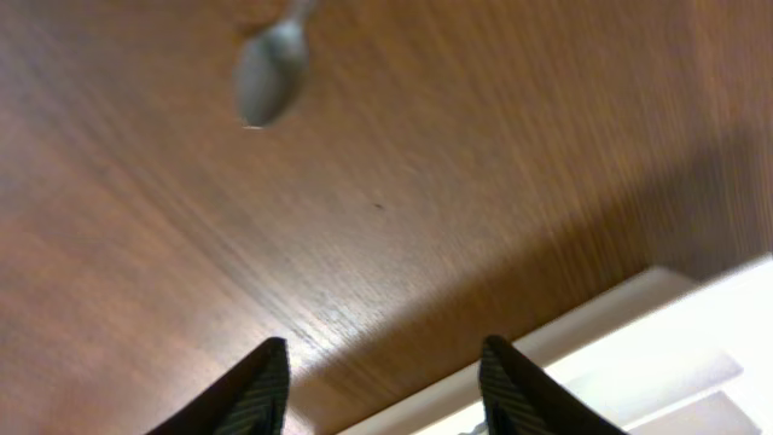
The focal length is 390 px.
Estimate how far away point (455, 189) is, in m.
0.21
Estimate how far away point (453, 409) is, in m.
0.23
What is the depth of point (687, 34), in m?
0.18
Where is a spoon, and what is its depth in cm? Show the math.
Position in the image: (272, 67)
Opposite edges: (243, 50), (306, 71)
Span in pixels = sqrt((306 - 243)^2 + (71 - 50)^2) = 66 px
Physical span ≈ 2.8 cm
Depth = focal length * physical span / span in pixels = 390 * 2.8 / 66 = 16.5 cm
